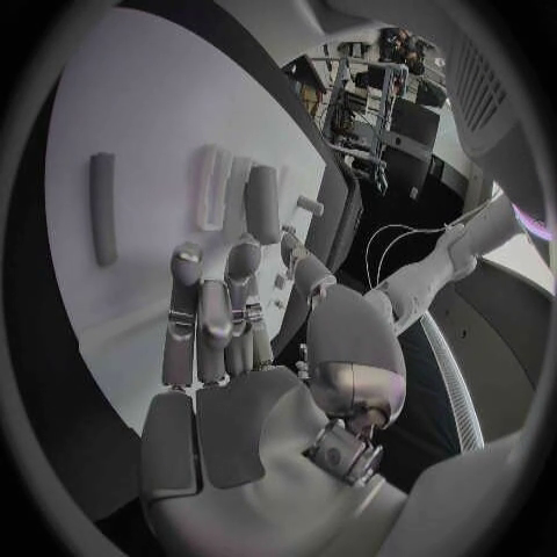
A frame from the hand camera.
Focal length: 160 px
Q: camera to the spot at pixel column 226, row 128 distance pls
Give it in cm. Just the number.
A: 10.2
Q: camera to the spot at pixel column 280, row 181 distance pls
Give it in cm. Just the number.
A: 18.1
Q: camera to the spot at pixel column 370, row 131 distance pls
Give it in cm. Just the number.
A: 193.3
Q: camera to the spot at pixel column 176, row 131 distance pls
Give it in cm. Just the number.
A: 7.5
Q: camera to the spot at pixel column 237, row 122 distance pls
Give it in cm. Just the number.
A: 10.6
